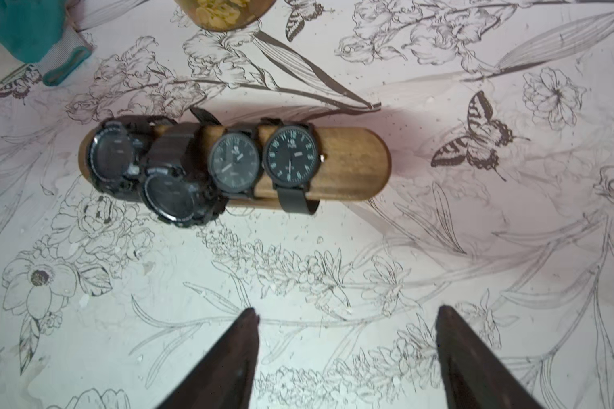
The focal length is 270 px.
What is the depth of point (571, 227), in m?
0.229
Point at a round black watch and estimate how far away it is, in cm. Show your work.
Pixel: (180, 195)
Opposite edges: (139, 191), (206, 168)
Size in pixels = √((206 - 139)² + (191 - 168)²) = 71 px
Physical size ≈ 4.8 cm
Distance from the camera = focal length · physical size / size in pixels = 270 · 4.8 / 71 = 18.3 cm
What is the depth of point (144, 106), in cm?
34.1
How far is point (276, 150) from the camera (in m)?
0.191
